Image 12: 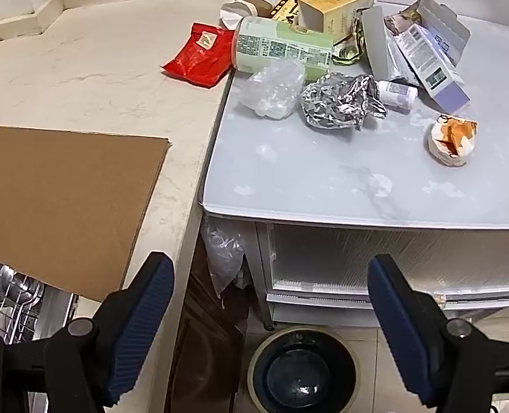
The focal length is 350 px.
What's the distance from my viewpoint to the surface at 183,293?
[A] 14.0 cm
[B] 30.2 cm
B
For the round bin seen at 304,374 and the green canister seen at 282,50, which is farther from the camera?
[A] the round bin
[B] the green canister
A
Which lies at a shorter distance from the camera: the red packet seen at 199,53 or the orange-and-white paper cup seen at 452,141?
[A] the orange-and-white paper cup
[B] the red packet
A
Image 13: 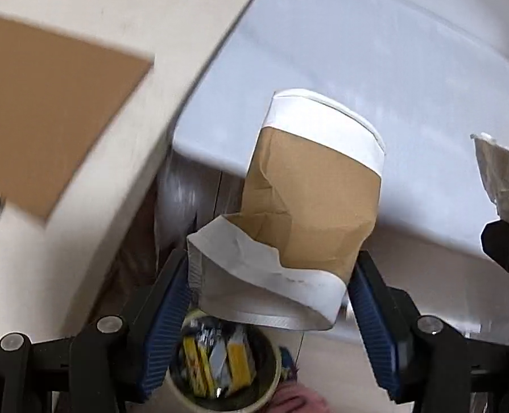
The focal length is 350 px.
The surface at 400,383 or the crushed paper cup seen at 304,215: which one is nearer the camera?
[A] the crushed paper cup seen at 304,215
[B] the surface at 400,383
B
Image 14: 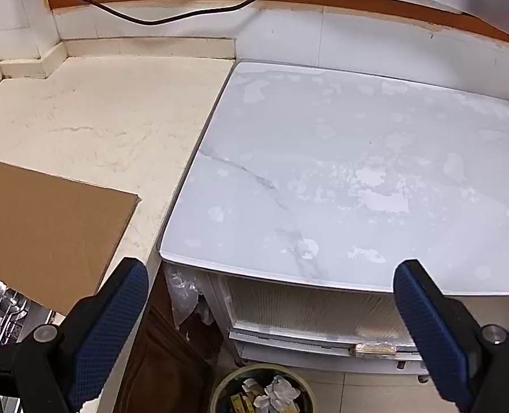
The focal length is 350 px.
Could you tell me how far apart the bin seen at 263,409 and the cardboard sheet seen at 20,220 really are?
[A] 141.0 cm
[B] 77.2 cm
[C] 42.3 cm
B
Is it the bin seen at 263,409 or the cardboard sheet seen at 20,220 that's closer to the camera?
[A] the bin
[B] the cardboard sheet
B
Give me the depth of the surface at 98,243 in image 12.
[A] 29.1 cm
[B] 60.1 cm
A
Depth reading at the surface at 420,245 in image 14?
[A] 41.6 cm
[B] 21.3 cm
A
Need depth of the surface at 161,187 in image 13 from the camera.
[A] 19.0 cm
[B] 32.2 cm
B
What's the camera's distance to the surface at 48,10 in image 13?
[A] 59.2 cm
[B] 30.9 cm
B
